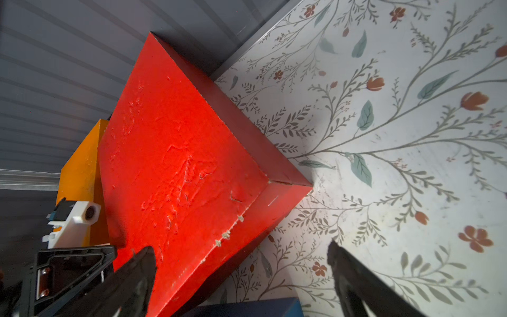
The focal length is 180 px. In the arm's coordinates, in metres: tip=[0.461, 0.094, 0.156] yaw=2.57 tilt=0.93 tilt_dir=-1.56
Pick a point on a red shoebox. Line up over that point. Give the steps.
Red shoebox: pixel (201, 185)
Going straight down, the gripper lands at: (320, 231)
Offset right in the picture ≈ -0.068 m
Offset up in the picture ≈ 0.042 m
Picture right, in the arm's axes = (cos(yaw), sin(yaw)) = (cos(2.57), sin(2.57)) = (-0.841, 0.541)
Picture up, in the arm's axes = (-sin(yaw), cos(yaw)) = (-0.541, -0.841)
Move = offset right × picture right + offset up × picture up = -0.068 × (-0.841, 0.541) + 0.042 × (-0.541, -0.841) = (0.034, -0.072) m
New position = tip + move = (0.461, 0.094) + (0.034, -0.072) = (0.495, 0.022) m
Distance to move = √(0.034² + (-0.072)²) = 0.080 m
Lined up already (within 0.02 m)? 0.080 ≥ 0.02, so no
